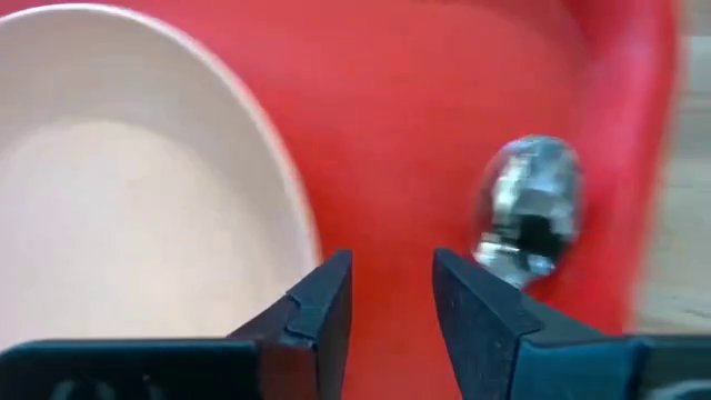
depth at the point at (119, 223): 177 millimeters.
the point at (217, 318) camera range: 162 millimeters.
the point at (420, 375) depth estimate: 148 millimeters.
the point at (693, 221) distance to camera: 128 millimeters.
measured distance the point at (678, 211) to the point at (353, 190): 121 millimeters.
the point at (678, 211) camera distance: 129 millimeters.
